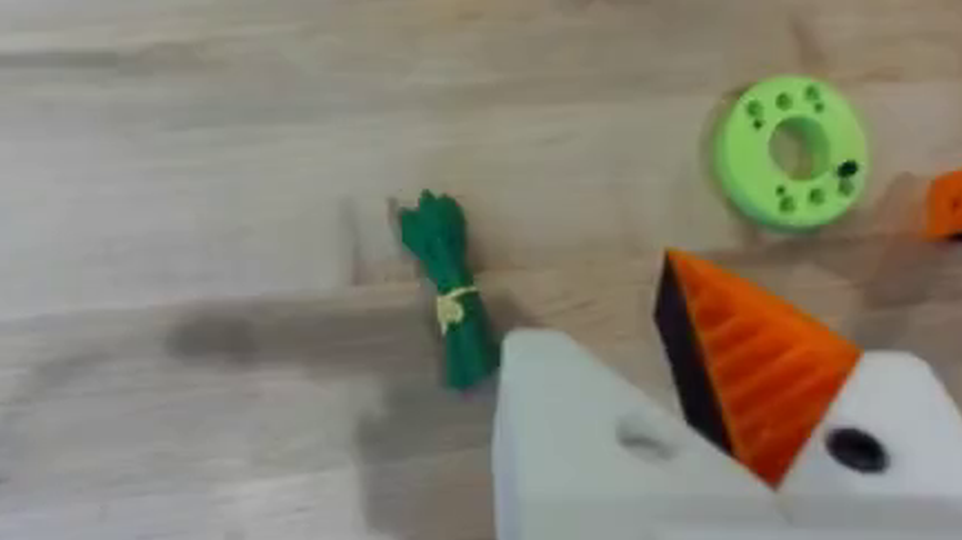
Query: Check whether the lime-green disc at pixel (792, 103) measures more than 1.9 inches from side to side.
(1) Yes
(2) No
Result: 1
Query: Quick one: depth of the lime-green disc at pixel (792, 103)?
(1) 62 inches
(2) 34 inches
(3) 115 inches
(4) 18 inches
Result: 4
